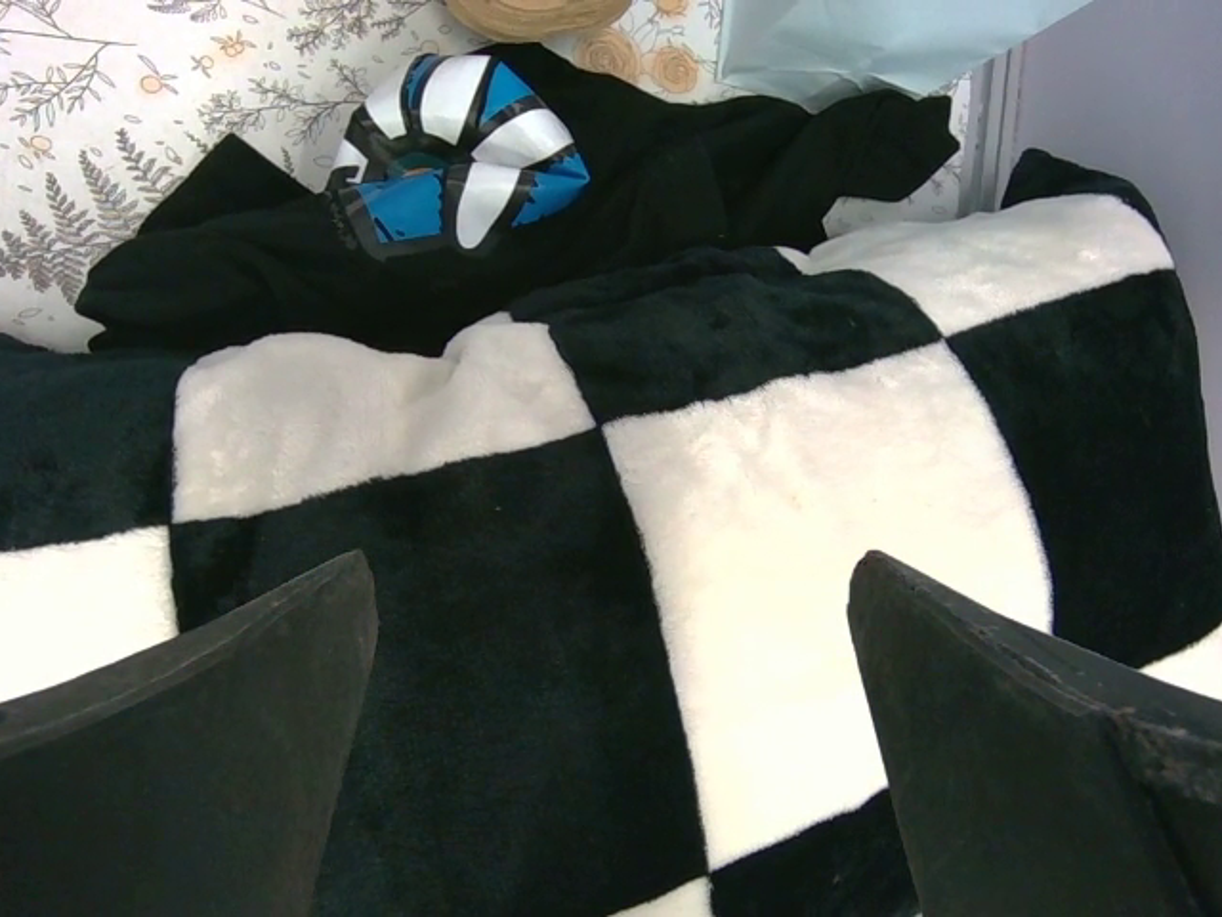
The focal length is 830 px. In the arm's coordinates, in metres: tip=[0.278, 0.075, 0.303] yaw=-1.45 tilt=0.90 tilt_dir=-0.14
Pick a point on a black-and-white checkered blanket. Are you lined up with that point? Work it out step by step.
Black-and-white checkered blanket: pixel (615, 486)
Spot straight below the gripper: (498, 519)
Error right in the image ≈ 0.039 m
Error up in the image ≈ 0.010 m
Image right, in the arm's axes = (cos(yaw), sin(yaw)) = (cos(-1.45), sin(-1.45)) = (0.121, -0.993)
Image up, in the arm's axes = (-sin(yaw), cos(yaw)) = (0.993, 0.121)
Move = error right * image right + error up * image up = 0.039 * (0.121, -0.993) + 0.010 * (0.993, 0.121) = (0.015, -0.038) m
Goal = tip + move = (0.278, 0.075) + (0.015, -0.038) = (0.293, 0.037) m
Length of the move = sqrt(0.015^2 + (-0.038)^2) = 0.041 m
Lined up (within 0.02 m)? 0.041 >= 0.02, so no
